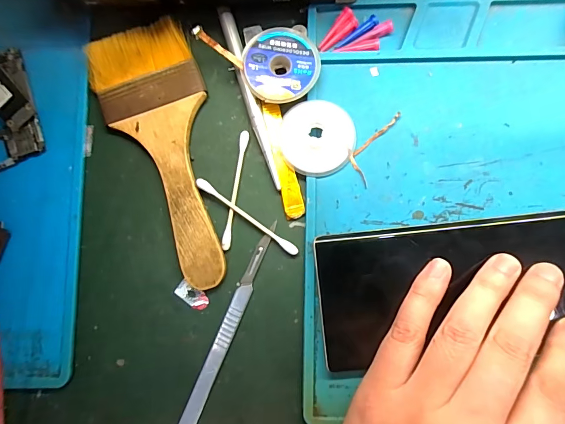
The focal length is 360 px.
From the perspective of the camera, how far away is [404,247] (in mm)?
192

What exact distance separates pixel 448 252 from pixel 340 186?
0.227ft

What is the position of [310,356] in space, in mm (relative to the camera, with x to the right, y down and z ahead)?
(16, 79, 197)

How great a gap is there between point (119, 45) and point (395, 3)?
16.9 centimetres

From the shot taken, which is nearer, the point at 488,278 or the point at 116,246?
the point at 488,278

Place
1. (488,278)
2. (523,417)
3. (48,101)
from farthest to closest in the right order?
(48,101)
(488,278)
(523,417)

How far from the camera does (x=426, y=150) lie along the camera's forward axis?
8.11 inches

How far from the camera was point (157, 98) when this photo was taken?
223 mm

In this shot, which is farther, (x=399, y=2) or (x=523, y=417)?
(x=399, y=2)

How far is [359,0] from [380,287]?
17.1cm

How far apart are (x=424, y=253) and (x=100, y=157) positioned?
199 millimetres

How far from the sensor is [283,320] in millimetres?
205

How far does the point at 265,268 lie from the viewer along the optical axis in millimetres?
210

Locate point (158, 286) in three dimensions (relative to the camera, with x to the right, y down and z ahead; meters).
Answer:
(-0.071, 0.043, 0.215)

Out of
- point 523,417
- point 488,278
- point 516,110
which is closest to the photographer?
point 523,417

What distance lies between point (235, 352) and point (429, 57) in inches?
8.04

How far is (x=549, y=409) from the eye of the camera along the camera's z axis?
0.145 metres

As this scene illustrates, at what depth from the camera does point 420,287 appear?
18.1cm

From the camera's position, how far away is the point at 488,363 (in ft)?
0.497

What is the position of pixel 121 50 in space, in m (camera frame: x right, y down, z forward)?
(-0.097, -0.097, 0.225)

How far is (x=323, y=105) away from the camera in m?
0.210

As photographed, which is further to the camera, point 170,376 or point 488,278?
point 170,376

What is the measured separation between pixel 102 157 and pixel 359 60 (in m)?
0.167
